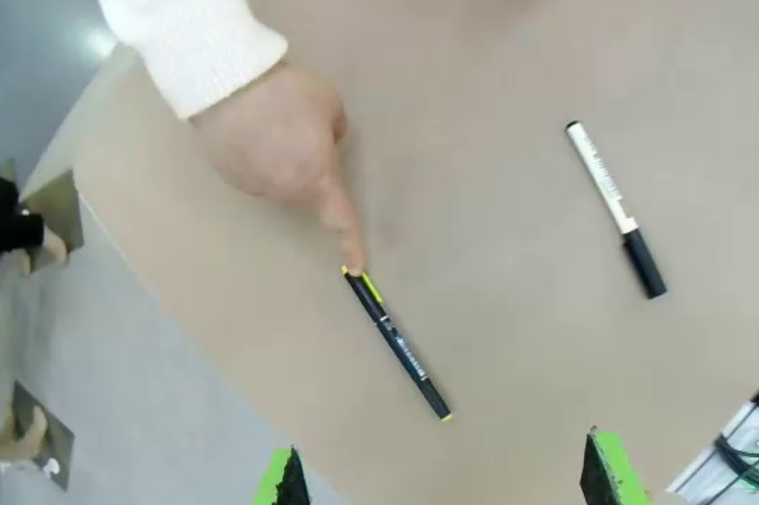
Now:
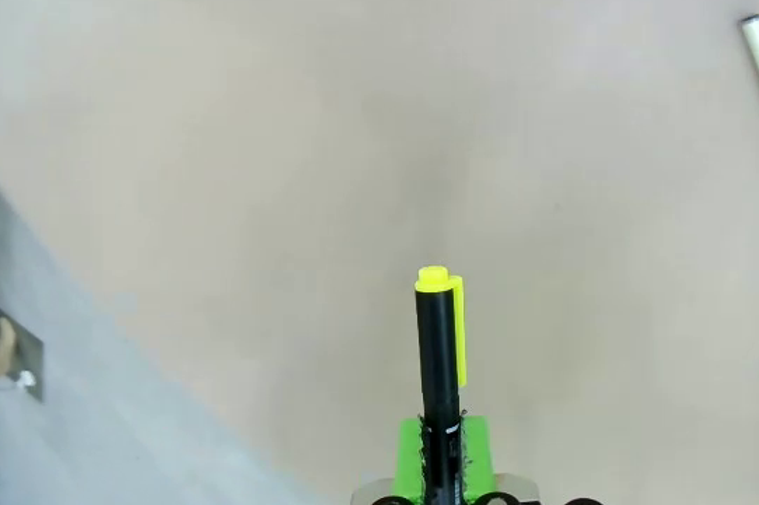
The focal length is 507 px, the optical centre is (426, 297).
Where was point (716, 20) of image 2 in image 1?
[547, 128]
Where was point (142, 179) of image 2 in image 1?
[214, 238]
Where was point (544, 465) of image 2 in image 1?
[464, 431]
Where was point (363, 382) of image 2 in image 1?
[341, 368]
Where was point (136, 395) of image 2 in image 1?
[158, 491]
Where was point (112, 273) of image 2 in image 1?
[186, 297]
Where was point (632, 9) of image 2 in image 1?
[492, 131]
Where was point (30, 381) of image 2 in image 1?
[55, 469]
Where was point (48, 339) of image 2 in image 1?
[78, 431]
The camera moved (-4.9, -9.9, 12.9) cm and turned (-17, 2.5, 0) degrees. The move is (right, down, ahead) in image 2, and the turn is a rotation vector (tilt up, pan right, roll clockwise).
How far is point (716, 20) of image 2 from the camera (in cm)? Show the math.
Match in image 1: (547, 128)
Lens distortion: too large to triangulate
Depth by eye ≈ 16.4 cm
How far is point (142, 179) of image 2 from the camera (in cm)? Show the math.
Match in image 1: (214, 238)
Lens distortion: too large to triangulate
Depth by eye ≈ 21.2 cm
